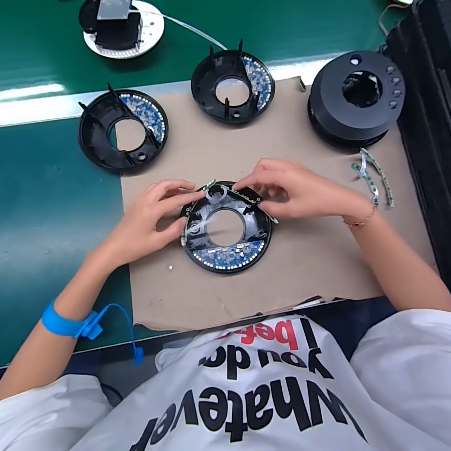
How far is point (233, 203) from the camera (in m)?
0.311
